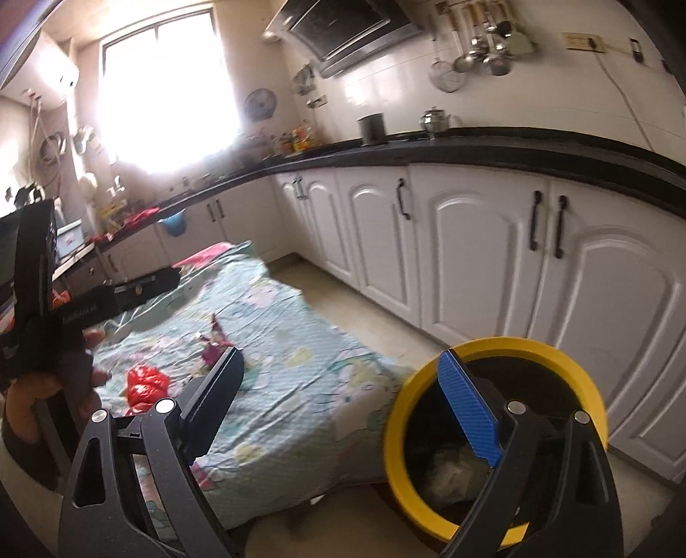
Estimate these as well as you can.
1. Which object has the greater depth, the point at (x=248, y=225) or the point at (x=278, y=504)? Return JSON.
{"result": "point at (x=248, y=225)"}
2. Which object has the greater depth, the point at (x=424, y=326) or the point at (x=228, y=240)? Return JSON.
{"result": "point at (x=228, y=240)"}
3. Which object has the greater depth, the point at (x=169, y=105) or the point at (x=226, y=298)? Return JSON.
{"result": "point at (x=169, y=105)"}
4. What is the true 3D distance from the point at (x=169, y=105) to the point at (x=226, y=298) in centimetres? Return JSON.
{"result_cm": 214.9}
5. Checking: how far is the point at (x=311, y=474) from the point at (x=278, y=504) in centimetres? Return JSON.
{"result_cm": 5.7}
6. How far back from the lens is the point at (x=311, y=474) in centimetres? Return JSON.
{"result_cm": 21.2}
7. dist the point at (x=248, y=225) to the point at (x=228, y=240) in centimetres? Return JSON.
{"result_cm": 16.4}
